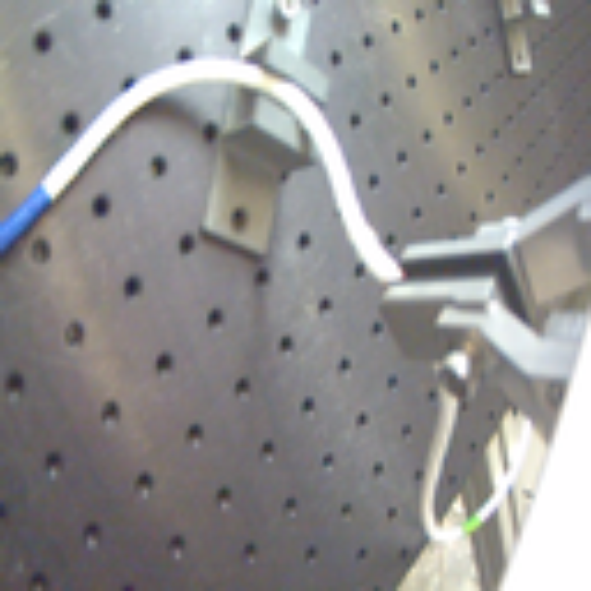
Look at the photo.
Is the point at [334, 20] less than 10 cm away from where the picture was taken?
No.
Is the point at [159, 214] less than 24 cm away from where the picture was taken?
Yes.
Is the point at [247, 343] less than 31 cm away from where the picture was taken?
Yes.
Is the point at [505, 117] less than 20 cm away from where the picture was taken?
No.
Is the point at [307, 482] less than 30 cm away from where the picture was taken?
Yes.
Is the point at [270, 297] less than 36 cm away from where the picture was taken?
Yes.
